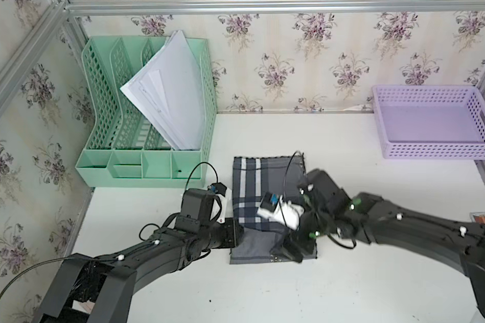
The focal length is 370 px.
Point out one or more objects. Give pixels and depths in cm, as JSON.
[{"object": "green mesh file organizer", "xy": [130, 147], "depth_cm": 112.3}, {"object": "purple plastic basket", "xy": [415, 121], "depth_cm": 123.3}, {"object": "white paper sheets", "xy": [170, 86], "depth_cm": 96.3}]
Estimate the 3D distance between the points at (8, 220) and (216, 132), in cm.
58.3
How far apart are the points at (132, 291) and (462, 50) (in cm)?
107.2
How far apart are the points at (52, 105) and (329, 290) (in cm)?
82.6
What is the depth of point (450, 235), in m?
0.51
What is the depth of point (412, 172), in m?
1.09
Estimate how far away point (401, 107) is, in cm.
125.6
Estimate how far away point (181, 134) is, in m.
1.03
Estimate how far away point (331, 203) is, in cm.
68.2
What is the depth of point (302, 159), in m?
1.10
